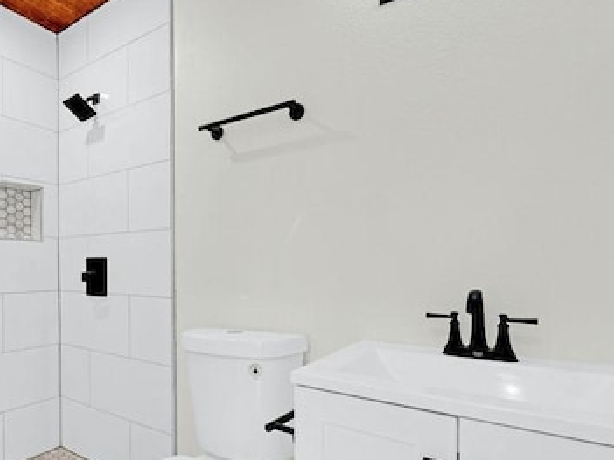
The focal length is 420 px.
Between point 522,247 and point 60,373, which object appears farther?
point 60,373

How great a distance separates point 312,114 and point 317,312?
2.09ft

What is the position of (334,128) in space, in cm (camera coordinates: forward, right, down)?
(139, 7, -31)

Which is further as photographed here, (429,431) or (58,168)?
(58,168)

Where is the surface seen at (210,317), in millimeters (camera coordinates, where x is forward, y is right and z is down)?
(1536, -374, 335)

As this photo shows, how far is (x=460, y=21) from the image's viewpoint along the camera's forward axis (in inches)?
49.2

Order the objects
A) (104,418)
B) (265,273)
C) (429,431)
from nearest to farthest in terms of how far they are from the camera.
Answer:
(429,431), (265,273), (104,418)

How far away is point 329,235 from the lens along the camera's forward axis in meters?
1.37

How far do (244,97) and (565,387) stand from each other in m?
1.25

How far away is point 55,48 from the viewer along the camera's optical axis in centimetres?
209

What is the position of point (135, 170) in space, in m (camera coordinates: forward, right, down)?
(1.77, -0.77, -0.26)

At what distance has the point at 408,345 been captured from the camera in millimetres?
1222

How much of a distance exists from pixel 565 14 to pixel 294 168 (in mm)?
741

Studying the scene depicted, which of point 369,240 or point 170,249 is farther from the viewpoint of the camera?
point 170,249

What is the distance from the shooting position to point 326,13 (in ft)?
4.73

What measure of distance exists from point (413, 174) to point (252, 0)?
88 cm

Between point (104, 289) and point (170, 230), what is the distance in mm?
494

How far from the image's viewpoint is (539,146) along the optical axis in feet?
3.77

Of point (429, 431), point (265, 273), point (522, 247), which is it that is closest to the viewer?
point (429, 431)

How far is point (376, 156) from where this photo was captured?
1322mm

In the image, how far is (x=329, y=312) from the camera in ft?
4.40

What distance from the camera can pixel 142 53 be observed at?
1811 millimetres

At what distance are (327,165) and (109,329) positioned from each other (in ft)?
4.07
